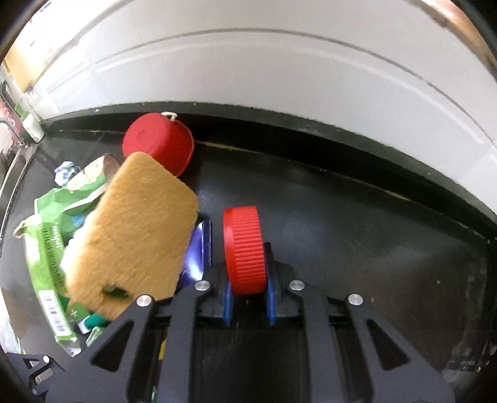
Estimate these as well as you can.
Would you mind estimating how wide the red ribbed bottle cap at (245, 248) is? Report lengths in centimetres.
Somewhere near 1.8 cm.

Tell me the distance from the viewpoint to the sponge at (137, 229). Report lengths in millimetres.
Its depth is about 93 mm.

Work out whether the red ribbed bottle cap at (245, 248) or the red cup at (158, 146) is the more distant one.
The red cup.

